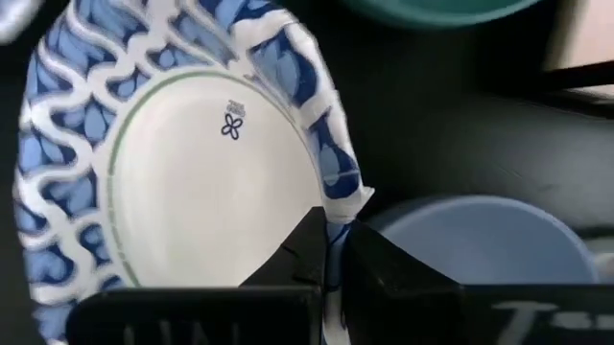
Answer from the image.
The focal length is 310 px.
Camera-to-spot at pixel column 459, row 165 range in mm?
Maybe 226 millimeters.

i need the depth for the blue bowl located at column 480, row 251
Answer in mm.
Its depth is about 169 millimeters.

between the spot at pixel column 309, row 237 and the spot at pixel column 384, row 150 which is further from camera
It would be the spot at pixel column 384, row 150.

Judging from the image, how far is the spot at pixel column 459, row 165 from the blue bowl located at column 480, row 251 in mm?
They're about 76 millimeters apart.

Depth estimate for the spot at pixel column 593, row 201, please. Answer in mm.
It's roughly 242 millimeters from the lens.

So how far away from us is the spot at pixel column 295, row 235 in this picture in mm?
The depth is 81 millimeters.

